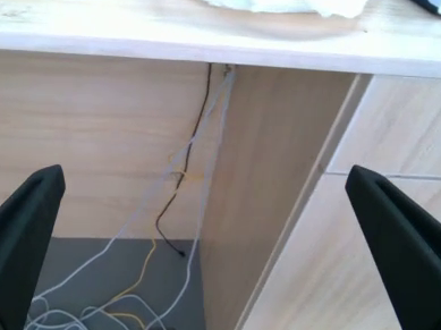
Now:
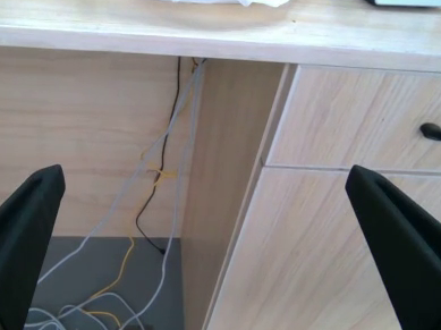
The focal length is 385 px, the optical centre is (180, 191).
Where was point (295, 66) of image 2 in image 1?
[369, 76]
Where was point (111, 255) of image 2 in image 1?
[134, 257]
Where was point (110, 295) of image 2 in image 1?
[132, 297]
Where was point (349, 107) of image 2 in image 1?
[416, 116]
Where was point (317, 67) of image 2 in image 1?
[392, 77]
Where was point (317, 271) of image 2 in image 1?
[358, 275]
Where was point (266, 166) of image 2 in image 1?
[327, 173]
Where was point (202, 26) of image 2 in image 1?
[281, 37]
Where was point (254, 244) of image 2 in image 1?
[301, 248]
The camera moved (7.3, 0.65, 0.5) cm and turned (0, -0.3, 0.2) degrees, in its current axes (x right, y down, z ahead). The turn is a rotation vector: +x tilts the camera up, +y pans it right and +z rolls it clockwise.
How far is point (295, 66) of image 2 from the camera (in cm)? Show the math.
Match in image 1: (369, 76)
Lens distortion: small
With the camera's turn undone = (369, 76) rotated by (0, 0.3, -0.2) degrees = (371, 75)
Shift in x = 371 - 295 = 76 px
Pixels from centre = 371 - 180 = 191 px
Depth = (focal length * move right - pixels from centre * move ahead) / shift = (385 * 7.3 - 191 * 0.5) / 76 = (2810.5 - 95.5) / 76 = 2715 / 76 = 35.7 cm
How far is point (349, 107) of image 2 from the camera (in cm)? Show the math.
Match in image 1: (416, 116)
Lens distortion: small
With the camera's turn undone = (416, 116) rotated by (0, 0.3, -0.2) degrees = (419, 115)
Shift in x = 419 - 349 = 70 px
Pixels from centre = 419 - 180 = 239 px
Depth = (focal length * move right - pixels from centre * move ahead) / shift = (385 * 7.3 - 239 * 0.5) / 70 = (2810.5 - 119.5) / 70 = 2691 / 70 = 38.4 cm
